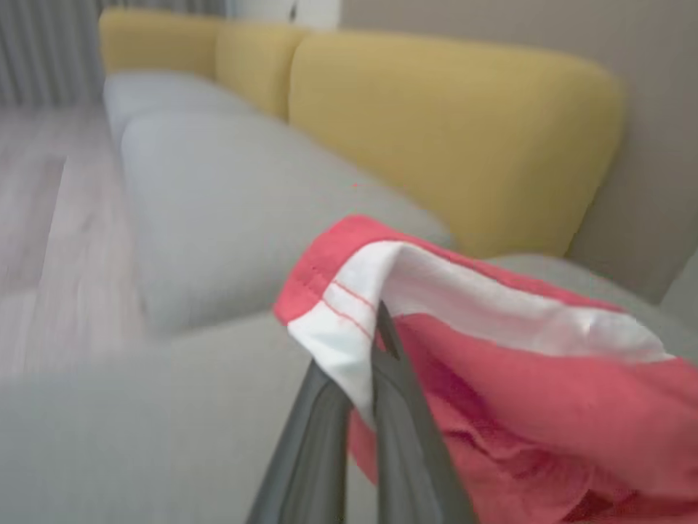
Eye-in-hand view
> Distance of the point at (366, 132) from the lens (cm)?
102.4cm
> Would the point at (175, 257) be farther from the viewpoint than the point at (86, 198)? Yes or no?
No
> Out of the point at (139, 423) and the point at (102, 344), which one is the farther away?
The point at (102, 344)
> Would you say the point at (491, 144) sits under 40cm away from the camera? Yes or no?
No
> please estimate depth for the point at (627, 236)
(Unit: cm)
76.0cm
